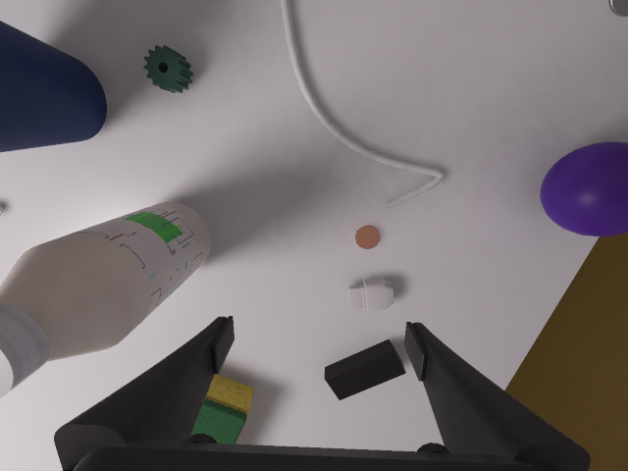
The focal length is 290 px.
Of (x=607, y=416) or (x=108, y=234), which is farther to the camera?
(x=607, y=416)

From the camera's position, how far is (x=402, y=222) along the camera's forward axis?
0.685 ft

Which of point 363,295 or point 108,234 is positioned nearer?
point 108,234

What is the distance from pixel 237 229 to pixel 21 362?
13.5 cm

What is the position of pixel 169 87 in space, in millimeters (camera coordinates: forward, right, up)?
(176, -88, 90)

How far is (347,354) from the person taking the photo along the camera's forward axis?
0.24 metres

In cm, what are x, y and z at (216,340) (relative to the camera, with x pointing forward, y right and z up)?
(9.1, -3.1, -3.3)

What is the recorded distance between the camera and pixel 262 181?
205 mm

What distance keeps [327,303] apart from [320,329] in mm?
25

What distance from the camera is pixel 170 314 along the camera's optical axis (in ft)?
0.79

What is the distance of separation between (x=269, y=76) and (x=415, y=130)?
10.1 centimetres

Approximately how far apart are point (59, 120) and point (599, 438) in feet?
5.43

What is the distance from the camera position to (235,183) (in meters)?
0.21

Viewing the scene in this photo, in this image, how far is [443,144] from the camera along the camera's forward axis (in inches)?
7.56

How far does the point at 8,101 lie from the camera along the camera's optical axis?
5.06 inches

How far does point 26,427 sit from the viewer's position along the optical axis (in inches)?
11.40

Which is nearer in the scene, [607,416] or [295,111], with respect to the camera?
[295,111]

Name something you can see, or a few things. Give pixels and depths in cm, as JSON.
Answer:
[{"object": "gear", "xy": [175, 73], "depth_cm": 17.3}, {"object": "coin", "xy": [367, 236], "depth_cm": 21.1}, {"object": "bottle", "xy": [94, 286], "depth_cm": 12.0}, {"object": "block", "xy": [364, 370], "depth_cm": 23.1}, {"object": "ball", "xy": [589, 190], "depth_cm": 15.3}]
